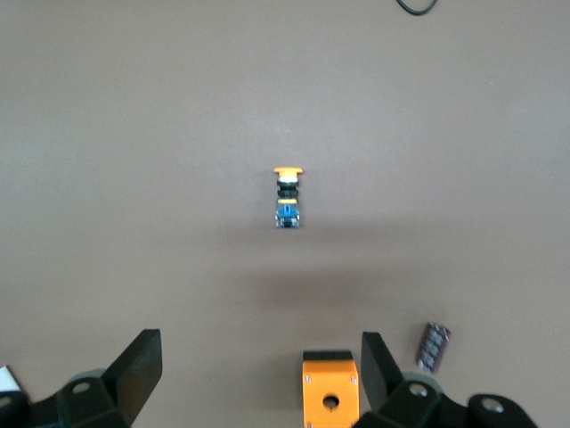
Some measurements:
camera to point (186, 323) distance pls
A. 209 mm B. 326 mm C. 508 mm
C.
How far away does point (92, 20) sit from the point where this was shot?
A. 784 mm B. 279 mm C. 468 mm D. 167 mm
C.
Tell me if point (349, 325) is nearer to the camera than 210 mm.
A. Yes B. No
B.
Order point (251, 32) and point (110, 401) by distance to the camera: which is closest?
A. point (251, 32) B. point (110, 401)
B.
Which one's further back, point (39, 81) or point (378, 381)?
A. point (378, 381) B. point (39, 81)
B.
